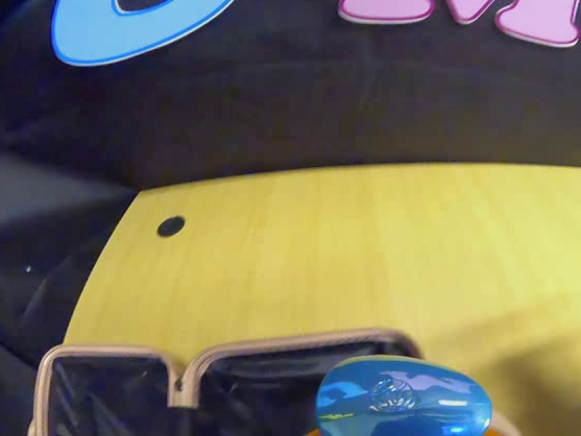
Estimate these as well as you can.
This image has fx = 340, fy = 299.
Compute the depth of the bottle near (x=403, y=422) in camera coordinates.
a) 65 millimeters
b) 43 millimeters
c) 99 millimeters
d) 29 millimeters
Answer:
a
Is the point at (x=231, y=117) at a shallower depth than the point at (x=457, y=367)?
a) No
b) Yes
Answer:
a
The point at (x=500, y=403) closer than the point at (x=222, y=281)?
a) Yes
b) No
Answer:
a
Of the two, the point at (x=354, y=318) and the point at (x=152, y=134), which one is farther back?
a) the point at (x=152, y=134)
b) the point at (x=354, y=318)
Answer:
a
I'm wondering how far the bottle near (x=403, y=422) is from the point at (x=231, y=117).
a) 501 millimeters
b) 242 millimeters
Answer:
a
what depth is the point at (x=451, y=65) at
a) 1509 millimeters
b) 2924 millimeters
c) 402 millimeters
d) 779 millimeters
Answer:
c
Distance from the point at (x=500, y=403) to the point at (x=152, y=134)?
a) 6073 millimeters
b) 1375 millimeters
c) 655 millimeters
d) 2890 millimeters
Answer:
c
